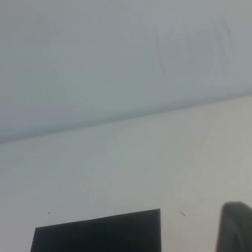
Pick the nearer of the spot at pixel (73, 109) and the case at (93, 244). The case at (93, 244).
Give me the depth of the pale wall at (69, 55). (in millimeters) About 779 mm.
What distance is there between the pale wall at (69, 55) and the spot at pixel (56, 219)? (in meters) About 0.289 m.
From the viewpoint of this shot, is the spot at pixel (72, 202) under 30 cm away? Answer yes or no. No.
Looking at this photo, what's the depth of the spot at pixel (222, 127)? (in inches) About 28.6 in.
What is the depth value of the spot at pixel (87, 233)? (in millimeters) About 532 mm.
